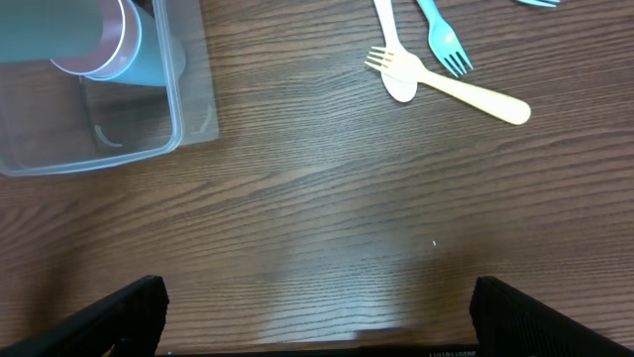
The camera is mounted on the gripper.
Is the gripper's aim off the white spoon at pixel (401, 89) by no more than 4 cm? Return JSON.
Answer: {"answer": false}
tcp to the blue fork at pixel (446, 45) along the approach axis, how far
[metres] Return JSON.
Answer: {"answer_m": 0.250}
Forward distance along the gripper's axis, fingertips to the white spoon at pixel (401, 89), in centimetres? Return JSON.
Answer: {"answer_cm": 24.0}
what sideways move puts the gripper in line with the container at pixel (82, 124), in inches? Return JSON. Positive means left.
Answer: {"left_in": 10.9}
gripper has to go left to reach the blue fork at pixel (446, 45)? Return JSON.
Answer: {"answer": false}
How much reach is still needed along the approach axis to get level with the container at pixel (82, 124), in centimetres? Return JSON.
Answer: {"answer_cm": 29.6}
